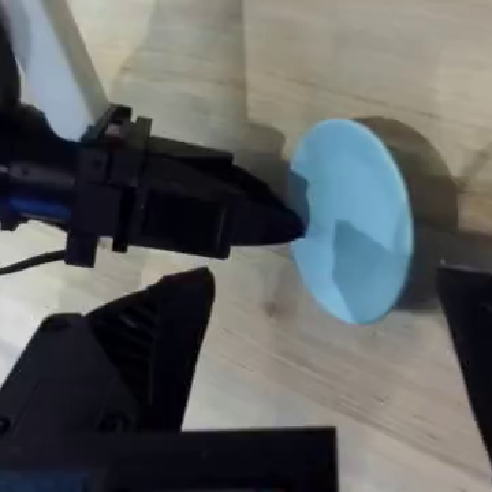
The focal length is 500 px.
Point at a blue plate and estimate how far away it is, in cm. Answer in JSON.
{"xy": [347, 190], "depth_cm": 27.6}
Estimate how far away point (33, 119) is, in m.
0.250
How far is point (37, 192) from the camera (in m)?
0.251
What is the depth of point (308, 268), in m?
0.314
